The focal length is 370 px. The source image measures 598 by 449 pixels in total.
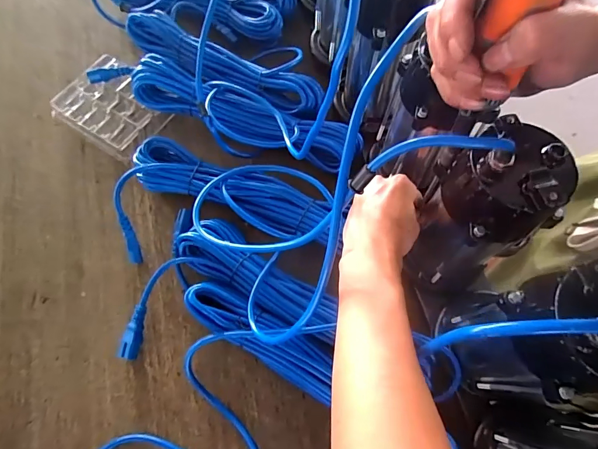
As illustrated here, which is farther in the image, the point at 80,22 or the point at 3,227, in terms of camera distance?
the point at 80,22

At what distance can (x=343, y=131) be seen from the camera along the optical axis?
54.0 centimetres

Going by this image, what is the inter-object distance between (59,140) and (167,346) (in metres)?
0.386

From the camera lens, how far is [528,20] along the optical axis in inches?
7.52

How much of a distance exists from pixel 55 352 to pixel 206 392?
20.5 cm

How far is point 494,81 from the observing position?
0.225 meters

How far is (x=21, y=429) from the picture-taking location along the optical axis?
446 millimetres

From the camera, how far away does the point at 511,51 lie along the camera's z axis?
20.2 cm

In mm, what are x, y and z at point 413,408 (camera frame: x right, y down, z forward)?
(65, 105, 209)

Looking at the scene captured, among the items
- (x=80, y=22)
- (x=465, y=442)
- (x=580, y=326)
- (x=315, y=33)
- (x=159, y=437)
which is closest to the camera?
(x=580, y=326)

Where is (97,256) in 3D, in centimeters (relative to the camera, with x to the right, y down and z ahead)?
(-28.1, 4.5, 52.7)

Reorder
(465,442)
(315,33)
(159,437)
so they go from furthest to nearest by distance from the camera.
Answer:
(315,33) > (159,437) > (465,442)

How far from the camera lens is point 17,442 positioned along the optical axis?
44.1 centimetres

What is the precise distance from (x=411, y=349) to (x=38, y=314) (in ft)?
1.613

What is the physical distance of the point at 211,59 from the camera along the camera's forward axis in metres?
0.588

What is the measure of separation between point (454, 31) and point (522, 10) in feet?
0.113

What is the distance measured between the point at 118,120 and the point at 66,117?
80 millimetres

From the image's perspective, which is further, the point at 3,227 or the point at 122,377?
the point at 3,227

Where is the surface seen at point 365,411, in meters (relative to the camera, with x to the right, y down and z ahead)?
(0.038, 0.106, 0.209)

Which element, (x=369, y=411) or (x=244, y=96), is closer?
(x=369, y=411)

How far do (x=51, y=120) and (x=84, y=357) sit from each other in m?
0.389

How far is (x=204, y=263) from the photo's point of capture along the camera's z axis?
478mm

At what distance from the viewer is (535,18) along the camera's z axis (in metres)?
0.191
